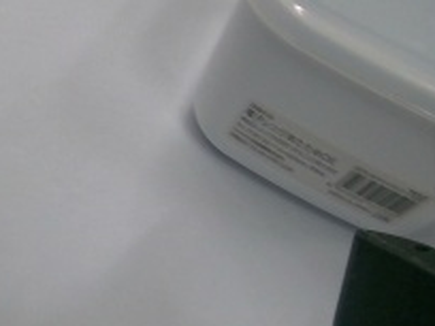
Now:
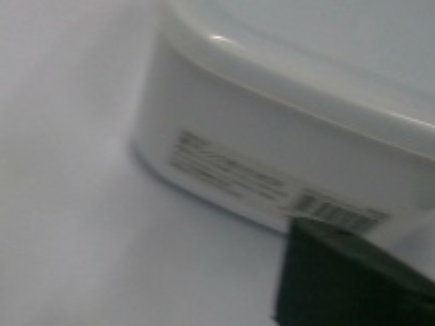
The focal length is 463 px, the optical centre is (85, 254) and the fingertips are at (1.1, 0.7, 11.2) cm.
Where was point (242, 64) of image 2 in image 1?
[322, 41]
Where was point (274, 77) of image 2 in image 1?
[350, 57]
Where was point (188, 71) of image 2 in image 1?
[267, 41]
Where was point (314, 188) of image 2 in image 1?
[364, 166]
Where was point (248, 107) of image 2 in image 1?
[319, 84]
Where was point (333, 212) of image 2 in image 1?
[377, 190]
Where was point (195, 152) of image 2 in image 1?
[257, 124]
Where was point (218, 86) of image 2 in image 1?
[294, 60]
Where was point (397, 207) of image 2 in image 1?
out of view
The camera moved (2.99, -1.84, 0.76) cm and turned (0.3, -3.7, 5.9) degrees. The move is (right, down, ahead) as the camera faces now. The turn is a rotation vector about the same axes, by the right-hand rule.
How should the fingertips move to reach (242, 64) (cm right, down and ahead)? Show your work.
Same point in image 1: (322, 41)
Lens distortion: small
Corrected for the turn = (322, 41) rotated by (-0.3, 3.7, -5.9) degrees = (336, 11)
Parallax in x = 336 - 242 = 94 px
Pixels from centre = 336 - 85 = 251 px
Depth = (focal length · move right - pixels from centre · move ahead) / parallax = (463 · 2.99 - 251 · 0.76) / 94 = (1384.37 - 190.76) / 94 = 1193.61 / 94 = 12.7 cm
Right of the camera = (x - centre x) · depth / focal length = (242 - 85) · 12.7 / 463 = 4.3 cm
Down from the camera = (y - centre y) · depth / focal length = (64 - 254) · 12.7 / 463 = -5.2 cm
Offset = (right, down, depth) - fingertips = (4.3, -5.2, 12.7) - (1.1, 0.7, 11.2) = (3.2, -5.9, 1.5) cm
If I closed now, would that point be between the fingertips? no
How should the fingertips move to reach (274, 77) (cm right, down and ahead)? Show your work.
Same point in image 1: (350, 57)
Lens distortion: small
Corrected for the turn = (350, 57) rotated by (-0.3, 3.7, -5.9) degrees = (368, 24)
Parallax in x = 368 - 274 = 94 px
Pixels from centre = 368 - 85 = 283 px
Depth = (focal length · move right - pixels from centre · move ahead) / parallax = (463 · 2.99 - 283 · 0.76) / 94 = (1384.37 - 215.08) / 94 = 1169.29 / 94 = 12.4 cm
Right of the camera = (x - centre x) · depth / focal length = (274 - 85) · 12.4 / 463 = 5.1 cm
Down from the camera = (y - centre y) · depth / focal length = (77 - 254) · 12.4 / 463 = -4.7 cm
Offset = (right, down, depth) - fingertips = (5.1, -4.7, 12.4) - (1.1, 0.7, 11.2) = (4.0, -5.4, 1.2) cm
If I closed now, would that point be between the fingertips? no
